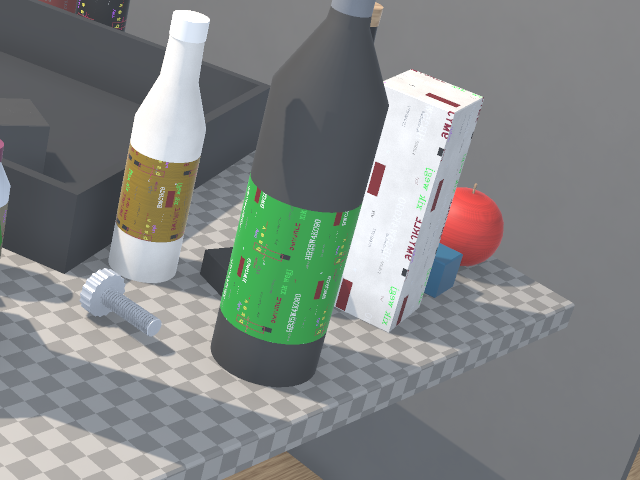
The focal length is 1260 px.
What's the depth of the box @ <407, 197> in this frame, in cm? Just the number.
106.1
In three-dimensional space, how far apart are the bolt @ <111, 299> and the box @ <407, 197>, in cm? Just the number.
25.9
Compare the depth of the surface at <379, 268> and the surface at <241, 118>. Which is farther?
surface at <241, 118>
